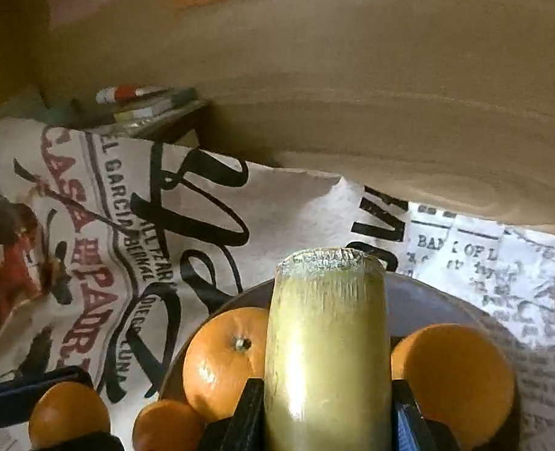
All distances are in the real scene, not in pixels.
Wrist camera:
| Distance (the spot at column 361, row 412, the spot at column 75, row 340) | 0.259 metres |
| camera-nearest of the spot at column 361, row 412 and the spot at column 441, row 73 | the spot at column 361, row 412 |
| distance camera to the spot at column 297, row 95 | 0.270 metres |
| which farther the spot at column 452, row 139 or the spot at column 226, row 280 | the spot at column 226, row 280 |
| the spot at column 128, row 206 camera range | 0.247 metres |
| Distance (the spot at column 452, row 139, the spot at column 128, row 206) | 0.222 metres |
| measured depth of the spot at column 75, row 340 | 0.261 metres |
